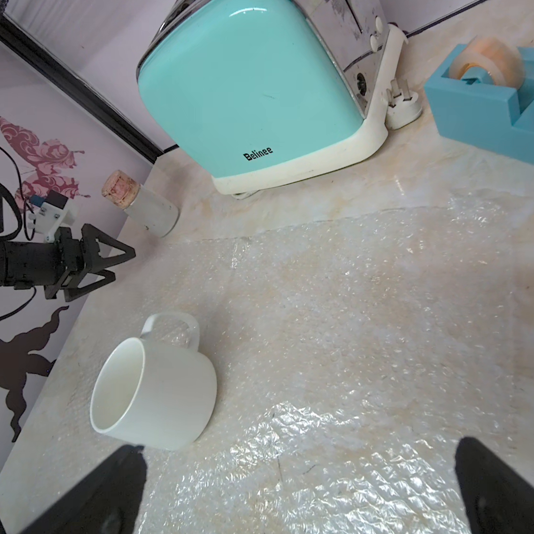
(1) How far left or right of the fingertips is the bubble wrap at pixel (353, 314)? I need it in cm. Count right as positive.
Solution: 4.7
(2) Quick check: fingertips to the bubble wrap at pixel (353, 314), along the approach axis, how far? I need it in cm.
Solution: 18.7
(3) Is the gripper going to be short of the mug at pixel (155, 390) even after moving 20 cm in the direction it points?
Solution: No
(4) Need the left-right offset of the teal tape dispenser at pixel (529, 116) wrt the fingertips. I need it in cm. Count right as positive.
Solution: 16.1
(5) Find the distance between the teal tape dispenser at pixel (529, 116) and the camera. I need it in cm.
Solution: 22.9
